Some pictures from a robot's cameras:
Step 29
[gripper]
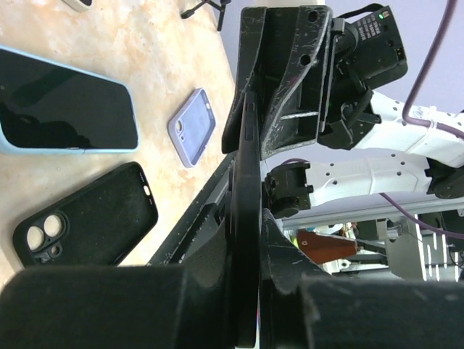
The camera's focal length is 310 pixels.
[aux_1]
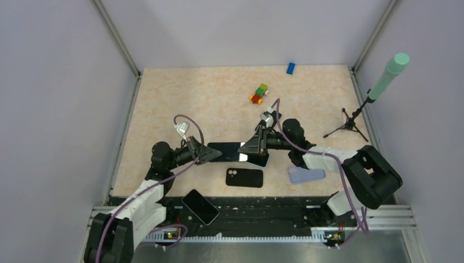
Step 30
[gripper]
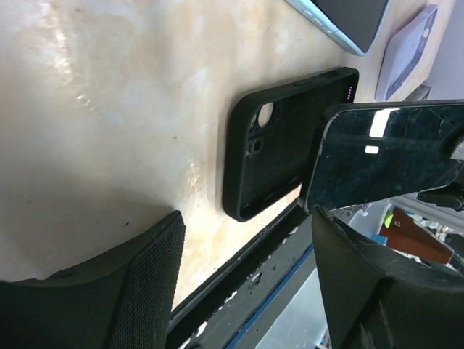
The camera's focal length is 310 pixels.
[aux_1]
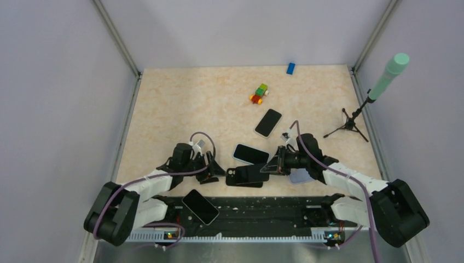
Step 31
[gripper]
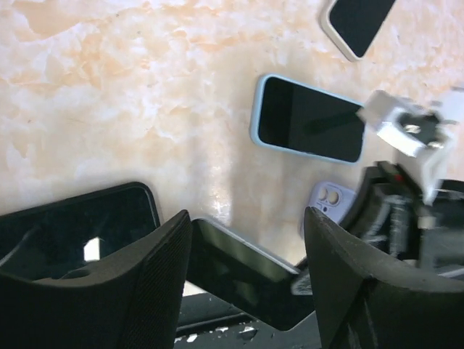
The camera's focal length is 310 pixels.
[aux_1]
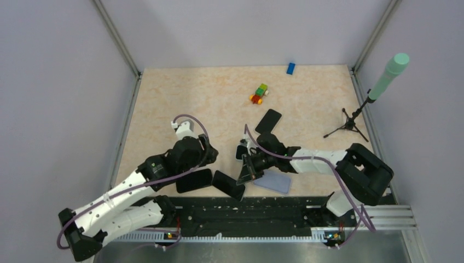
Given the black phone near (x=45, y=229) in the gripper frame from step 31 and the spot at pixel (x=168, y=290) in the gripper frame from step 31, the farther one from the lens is the black phone near (x=45, y=229) in the gripper frame from step 31.
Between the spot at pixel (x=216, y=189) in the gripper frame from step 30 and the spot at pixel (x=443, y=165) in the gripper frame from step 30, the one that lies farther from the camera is the spot at pixel (x=443, y=165) in the gripper frame from step 30.
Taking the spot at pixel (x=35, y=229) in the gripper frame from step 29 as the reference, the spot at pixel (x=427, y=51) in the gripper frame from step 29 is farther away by 44.1 cm.
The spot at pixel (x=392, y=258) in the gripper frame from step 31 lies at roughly 8.9 cm from the camera.
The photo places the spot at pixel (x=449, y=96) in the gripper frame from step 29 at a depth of 69.6 cm.
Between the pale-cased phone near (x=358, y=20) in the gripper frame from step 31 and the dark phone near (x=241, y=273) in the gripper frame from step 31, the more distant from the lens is the pale-cased phone.
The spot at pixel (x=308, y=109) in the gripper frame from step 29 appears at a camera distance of 24.4 cm.
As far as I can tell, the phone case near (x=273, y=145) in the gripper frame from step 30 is 19.3 cm from the camera.
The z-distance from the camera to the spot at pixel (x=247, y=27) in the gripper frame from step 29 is 24.0 cm.
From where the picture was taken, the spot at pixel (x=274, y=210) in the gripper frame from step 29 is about 55.5 cm away.
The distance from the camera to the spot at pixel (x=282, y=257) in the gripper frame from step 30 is 29.6 cm.
